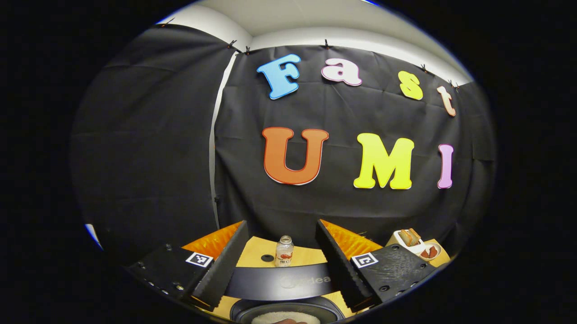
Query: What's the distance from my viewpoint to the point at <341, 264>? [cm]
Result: Approximately 6.7cm.
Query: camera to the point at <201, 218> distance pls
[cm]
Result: Approximately 65.8cm.
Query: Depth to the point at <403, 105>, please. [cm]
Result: Approximately 51.4cm.
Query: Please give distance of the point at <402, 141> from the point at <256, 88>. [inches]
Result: Approximately 32.4in.
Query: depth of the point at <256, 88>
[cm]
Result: Approximately 68.0cm.
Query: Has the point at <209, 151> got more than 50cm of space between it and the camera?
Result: Yes.
